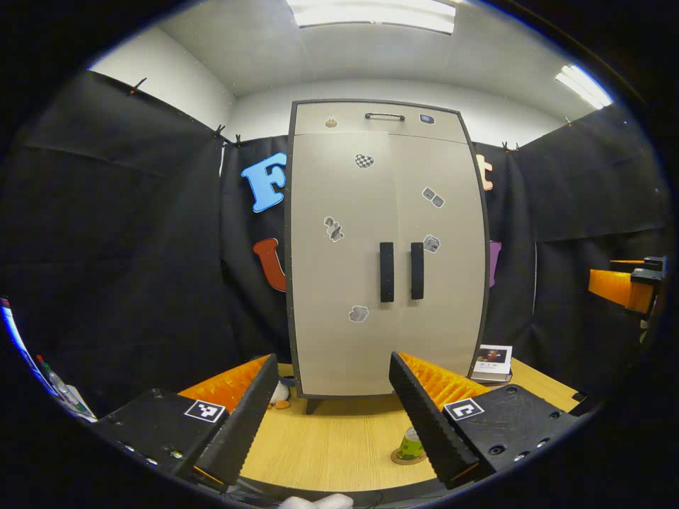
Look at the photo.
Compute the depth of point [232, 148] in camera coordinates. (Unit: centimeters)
105.9 centimeters
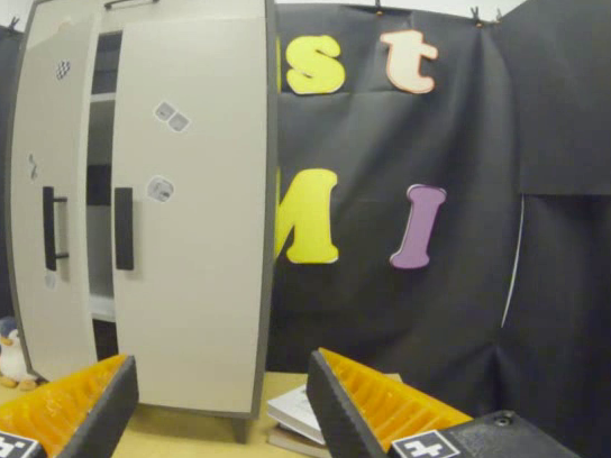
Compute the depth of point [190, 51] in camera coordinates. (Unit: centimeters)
50.7 centimeters
